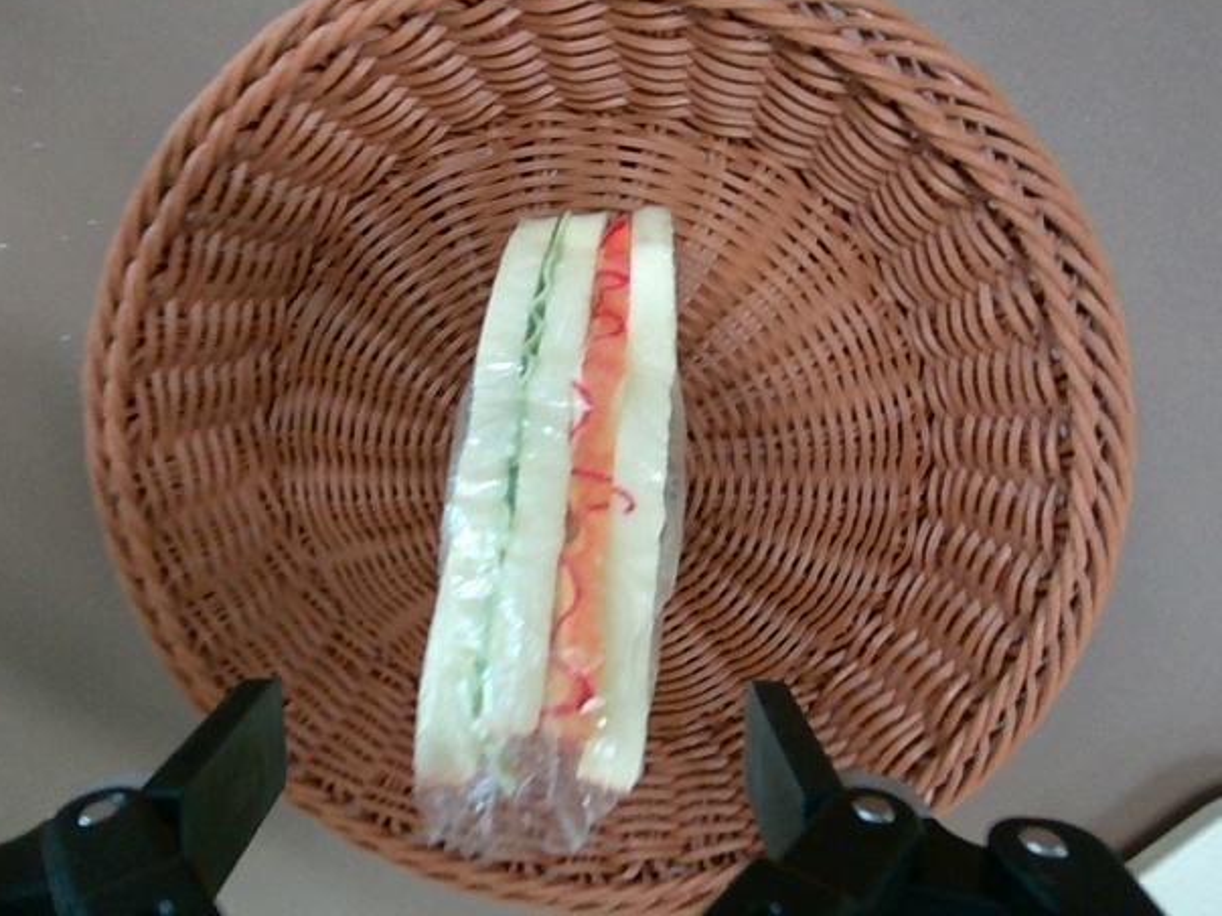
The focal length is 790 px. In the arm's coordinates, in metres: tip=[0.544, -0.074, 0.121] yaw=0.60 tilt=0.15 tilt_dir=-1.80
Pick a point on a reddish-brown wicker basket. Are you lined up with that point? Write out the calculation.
Reddish-brown wicker basket: at (904, 357)
Spot straight below the gripper: (520, 691)
Error right in the picture ~ 0.104 m
Error up in the picture ~ 0.053 m
Picture right, in the arm's axes = (cos(yaw), sin(yaw)) = (cos(0.60), sin(0.60)) = (0.825, 0.565)
Picture up, in the arm's axes = (-sin(yaw), cos(yaw)) = (-0.565, 0.825)
Move = error right * picture right + error up * picture up = 0.104 * (0.825, 0.565) + 0.053 * (-0.565, 0.825) = (0.056, 0.102) m
New position = tip + move = (0.544, -0.074) + (0.056, 0.102) = (0.600, 0.028) m
Length of the move = sqrt(0.056**2 + 0.102**2) = 0.116 m
Lined up (within 0.02 m)? 0.116 >= 0.02, so no
